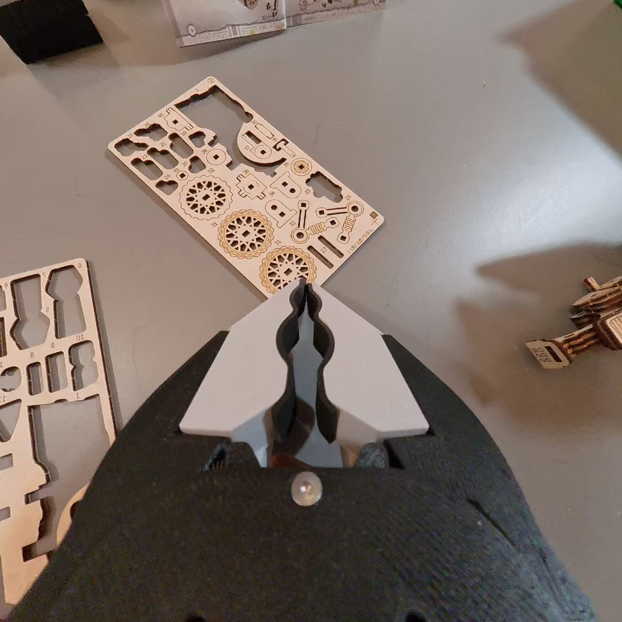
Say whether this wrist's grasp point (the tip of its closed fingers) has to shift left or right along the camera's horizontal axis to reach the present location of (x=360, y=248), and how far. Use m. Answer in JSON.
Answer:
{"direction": "right", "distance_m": 0.032}

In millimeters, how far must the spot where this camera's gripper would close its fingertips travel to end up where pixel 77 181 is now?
164

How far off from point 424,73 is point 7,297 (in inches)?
12.61

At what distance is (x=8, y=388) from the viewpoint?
0.440 feet

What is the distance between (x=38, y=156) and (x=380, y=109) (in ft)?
0.77

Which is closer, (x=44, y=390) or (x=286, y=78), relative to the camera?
(x=44, y=390)

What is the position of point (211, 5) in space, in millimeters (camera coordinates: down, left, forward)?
(-213, 69, 182)

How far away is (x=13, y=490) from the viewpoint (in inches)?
4.81

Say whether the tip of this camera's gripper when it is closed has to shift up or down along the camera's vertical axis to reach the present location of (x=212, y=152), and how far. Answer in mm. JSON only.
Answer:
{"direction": "up", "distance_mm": 92}

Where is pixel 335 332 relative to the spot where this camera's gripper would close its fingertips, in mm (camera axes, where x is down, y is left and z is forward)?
(22, -9, -56)

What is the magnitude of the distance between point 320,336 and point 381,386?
0.119ft

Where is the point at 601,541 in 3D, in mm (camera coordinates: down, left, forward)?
(118, -149, 134)

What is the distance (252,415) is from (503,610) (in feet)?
0.18

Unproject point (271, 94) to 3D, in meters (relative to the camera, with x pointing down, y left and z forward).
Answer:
(-0.160, 0.029, 0.193)

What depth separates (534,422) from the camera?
0.481 feet

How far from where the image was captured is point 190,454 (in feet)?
0.20

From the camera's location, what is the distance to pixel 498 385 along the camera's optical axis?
151 mm

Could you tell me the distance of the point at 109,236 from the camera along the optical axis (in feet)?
0.52

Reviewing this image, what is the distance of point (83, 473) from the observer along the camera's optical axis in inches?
5.00

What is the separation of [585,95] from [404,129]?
16.0cm

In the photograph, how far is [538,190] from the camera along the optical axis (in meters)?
0.19

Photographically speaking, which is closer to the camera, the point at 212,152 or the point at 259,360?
the point at 259,360

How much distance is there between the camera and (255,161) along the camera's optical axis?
17.6 centimetres

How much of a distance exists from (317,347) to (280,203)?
0.341ft

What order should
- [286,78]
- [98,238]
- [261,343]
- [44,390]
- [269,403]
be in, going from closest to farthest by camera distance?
[269,403] < [261,343] < [44,390] < [98,238] < [286,78]

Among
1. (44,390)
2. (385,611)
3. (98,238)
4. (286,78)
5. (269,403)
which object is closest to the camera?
(385,611)

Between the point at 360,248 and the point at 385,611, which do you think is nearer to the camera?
the point at 385,611
